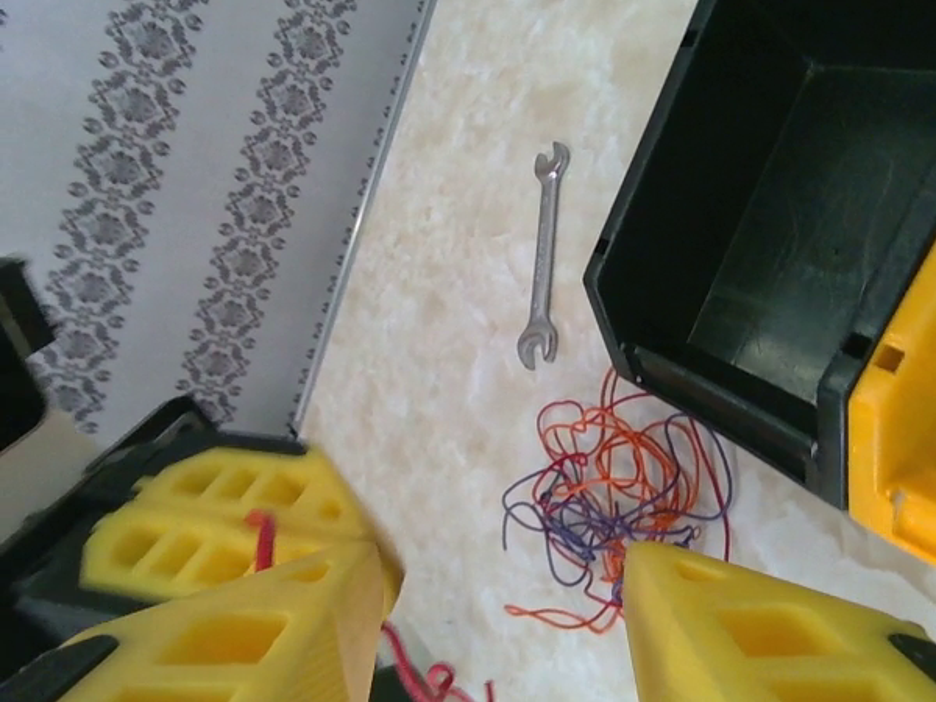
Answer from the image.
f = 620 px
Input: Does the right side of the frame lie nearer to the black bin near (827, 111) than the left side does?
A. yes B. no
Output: A
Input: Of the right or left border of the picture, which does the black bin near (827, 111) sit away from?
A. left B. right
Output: A
